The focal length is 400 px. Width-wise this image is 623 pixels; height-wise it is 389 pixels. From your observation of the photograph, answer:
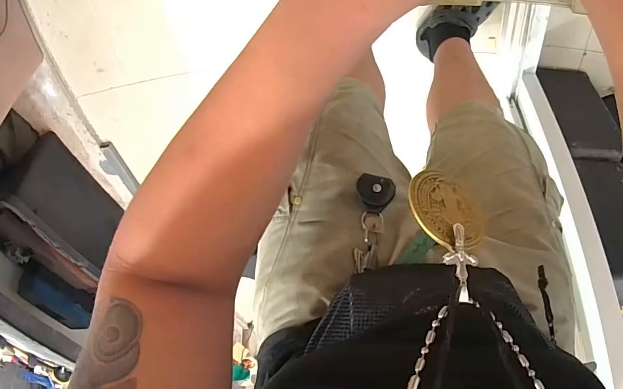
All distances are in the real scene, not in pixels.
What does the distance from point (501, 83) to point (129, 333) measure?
1037mm

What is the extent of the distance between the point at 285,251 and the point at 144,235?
23.3 centimetres

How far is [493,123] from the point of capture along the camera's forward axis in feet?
1.81

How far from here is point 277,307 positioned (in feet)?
1.48

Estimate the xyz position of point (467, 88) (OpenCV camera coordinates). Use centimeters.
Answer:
(28.1, -20.1, 68.8)

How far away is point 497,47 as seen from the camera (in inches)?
35.91

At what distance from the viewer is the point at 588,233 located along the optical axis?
59.5cm

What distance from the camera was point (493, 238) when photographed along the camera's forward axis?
0.43m

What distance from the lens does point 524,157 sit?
1.681 ft

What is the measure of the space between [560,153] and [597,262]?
0.27 meters

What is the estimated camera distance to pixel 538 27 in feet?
2.68

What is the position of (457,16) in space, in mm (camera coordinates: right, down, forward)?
(311, -412, 806)

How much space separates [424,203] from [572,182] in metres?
0.69

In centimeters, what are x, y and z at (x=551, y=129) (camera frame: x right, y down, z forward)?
(52.7, -15.6, 77.7)

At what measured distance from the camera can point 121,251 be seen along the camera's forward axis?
25.7cm

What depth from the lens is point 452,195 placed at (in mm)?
186
